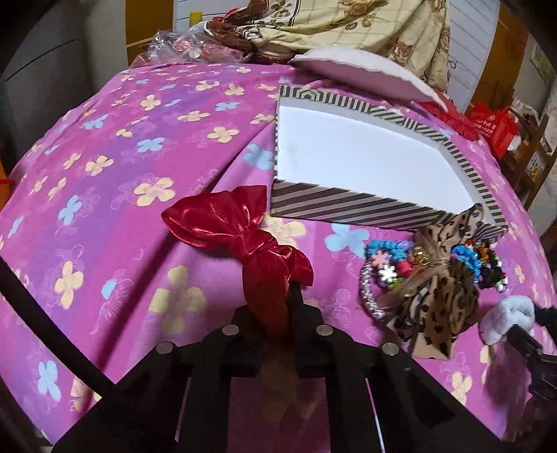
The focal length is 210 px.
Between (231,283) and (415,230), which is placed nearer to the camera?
(231,283)

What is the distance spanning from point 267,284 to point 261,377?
0.055 meters

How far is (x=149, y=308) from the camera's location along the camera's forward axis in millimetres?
95

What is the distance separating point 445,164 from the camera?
0.934ft

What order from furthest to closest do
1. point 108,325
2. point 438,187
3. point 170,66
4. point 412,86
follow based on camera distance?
1. point 170,66
2. point 412,86
3. point 438,187
4. point 108,325

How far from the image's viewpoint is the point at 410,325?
0.092 meters

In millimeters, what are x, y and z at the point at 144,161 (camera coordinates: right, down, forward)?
(-147, -80, 192)

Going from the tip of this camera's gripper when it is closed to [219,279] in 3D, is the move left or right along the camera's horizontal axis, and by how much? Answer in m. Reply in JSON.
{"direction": "left", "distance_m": 0.038}

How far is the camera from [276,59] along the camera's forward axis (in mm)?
607

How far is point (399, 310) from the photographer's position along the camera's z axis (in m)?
0.106

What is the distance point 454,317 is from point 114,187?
289 millimetres

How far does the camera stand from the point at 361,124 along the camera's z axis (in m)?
0.293

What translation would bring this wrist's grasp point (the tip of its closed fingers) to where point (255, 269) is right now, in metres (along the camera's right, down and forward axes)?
(-0.011, -0.018, -0.030)

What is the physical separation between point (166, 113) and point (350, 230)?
0.308 metres

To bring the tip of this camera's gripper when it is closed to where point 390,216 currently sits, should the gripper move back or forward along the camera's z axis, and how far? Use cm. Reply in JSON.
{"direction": "forward", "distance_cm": 2.6}

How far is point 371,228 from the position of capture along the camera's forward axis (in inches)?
6.71

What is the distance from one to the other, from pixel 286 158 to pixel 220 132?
0.306 ft

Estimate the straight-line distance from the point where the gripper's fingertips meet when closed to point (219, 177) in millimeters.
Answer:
103

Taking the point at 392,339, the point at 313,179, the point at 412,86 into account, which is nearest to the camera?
the point at 392,339

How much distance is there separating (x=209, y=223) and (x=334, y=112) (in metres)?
0.286

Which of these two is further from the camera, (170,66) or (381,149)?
(170,66)

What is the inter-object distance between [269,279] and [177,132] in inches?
9.23

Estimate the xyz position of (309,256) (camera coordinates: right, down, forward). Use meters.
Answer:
(0.022, 0.016, 0.149)

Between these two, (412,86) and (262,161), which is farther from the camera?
(412,86)

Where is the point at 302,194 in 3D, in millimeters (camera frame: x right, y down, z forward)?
(16, -27, 143)

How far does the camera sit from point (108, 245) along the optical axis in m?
0.132

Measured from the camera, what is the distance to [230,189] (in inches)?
6.45
